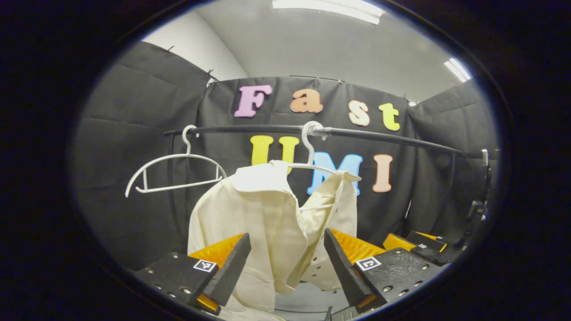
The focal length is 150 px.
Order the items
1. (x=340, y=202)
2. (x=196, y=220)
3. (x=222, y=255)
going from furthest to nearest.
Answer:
1. (x=340, y=202)
2. (x=196, y=220)
3. (x=222, y=255)

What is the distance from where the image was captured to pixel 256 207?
8.25 inches

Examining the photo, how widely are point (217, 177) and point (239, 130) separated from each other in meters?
0.288

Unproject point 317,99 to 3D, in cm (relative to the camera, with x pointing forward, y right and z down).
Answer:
(93.7, 23.9, -53.3)

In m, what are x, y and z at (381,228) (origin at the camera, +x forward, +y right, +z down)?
(0.714, 0.665, 0.516)

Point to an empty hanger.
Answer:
[176,171]

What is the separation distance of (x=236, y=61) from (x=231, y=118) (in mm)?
1790

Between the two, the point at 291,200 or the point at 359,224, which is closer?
the point at 291,200

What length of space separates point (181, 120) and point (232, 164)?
569 mm

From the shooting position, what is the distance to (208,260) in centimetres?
7.7

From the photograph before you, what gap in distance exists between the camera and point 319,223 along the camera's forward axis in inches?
12.53

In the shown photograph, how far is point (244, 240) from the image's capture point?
131 mm

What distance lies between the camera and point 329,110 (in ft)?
2.896

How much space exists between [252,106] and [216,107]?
12.54 inches

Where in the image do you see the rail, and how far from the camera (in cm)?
[379,136], 24.3 cm

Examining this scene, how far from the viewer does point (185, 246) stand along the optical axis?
70.5 centimetres

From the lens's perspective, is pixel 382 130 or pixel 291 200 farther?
pixel 382 130

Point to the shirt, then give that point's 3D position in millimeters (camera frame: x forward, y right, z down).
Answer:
(263, 223), at (217, -36, 114)

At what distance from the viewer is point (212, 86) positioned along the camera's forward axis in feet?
3.310

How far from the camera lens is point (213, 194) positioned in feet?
0.618
